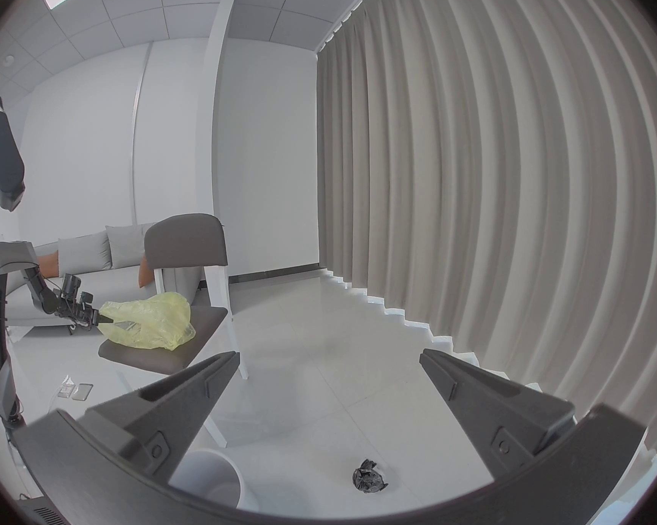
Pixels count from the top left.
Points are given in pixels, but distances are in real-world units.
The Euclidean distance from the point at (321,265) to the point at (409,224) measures 1.42 m.
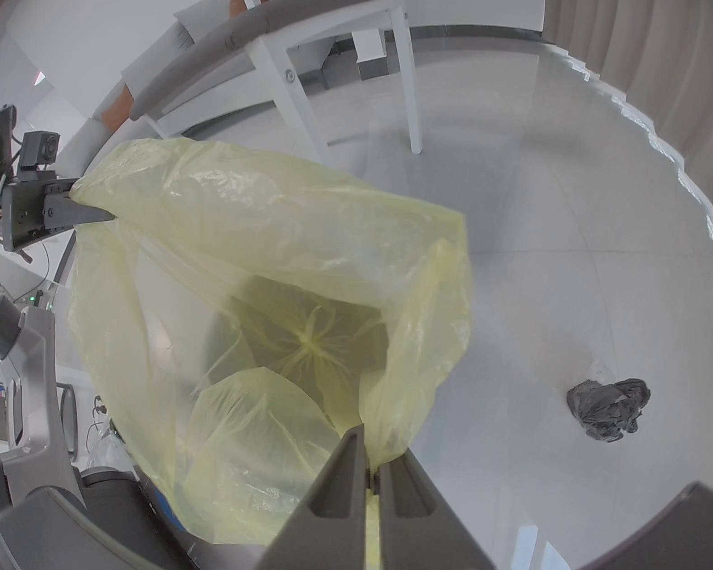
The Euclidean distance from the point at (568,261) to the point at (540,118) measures 0.59 m.
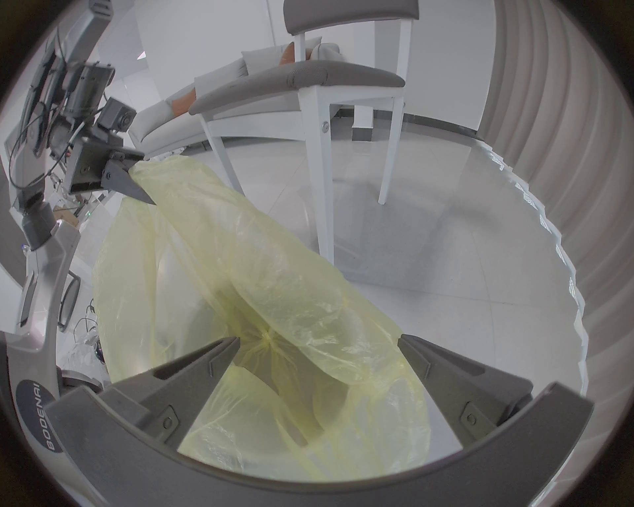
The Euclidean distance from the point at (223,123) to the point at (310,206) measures 0.43 m.
